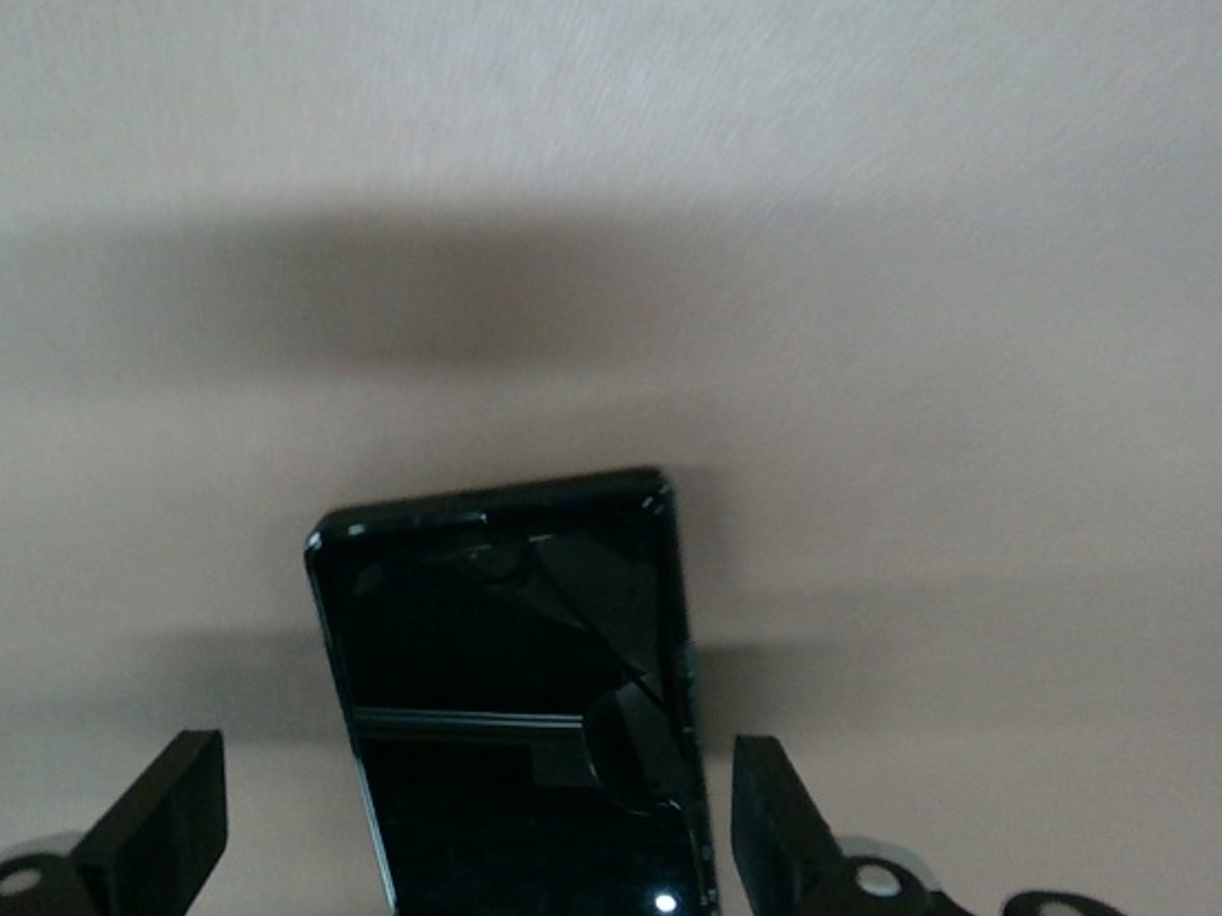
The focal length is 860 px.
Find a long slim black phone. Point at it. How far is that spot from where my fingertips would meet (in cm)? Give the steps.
Where the fingertips would meet: pixel (480, 753), depth ≈ 16.4 cm
Long slim black phone: pixel (506, 624), depth ≈ 15.8 cm
Forward = object depth - fingertip depth = 15.8 - 16.4 = -0.6 cm
Right of the fingertips ≈ 0.5 cm
Down from the fingertips ≈ -2.6 cm
Total distance = √(forward² + right² + down²) = √((-0.6)² + 0.5² + (-2.6)²) = 2.7 cm
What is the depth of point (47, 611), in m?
0.176
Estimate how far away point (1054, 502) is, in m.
0.167
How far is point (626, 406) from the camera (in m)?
0.161
